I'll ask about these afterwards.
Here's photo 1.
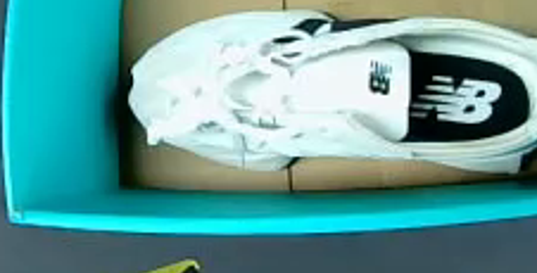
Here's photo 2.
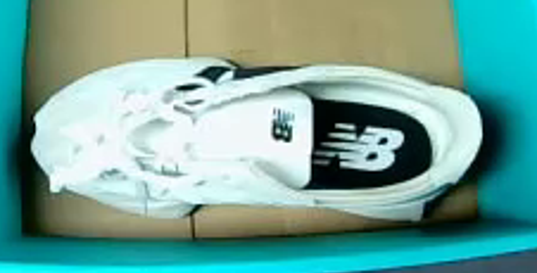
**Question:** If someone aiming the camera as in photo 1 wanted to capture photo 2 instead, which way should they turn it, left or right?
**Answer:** right

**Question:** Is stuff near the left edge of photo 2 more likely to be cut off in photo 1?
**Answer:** no

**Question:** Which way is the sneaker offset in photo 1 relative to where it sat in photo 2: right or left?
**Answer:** right

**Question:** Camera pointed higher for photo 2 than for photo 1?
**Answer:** yes

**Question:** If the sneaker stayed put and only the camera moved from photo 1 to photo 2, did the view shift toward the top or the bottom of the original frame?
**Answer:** the top

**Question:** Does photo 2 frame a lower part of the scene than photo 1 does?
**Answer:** no

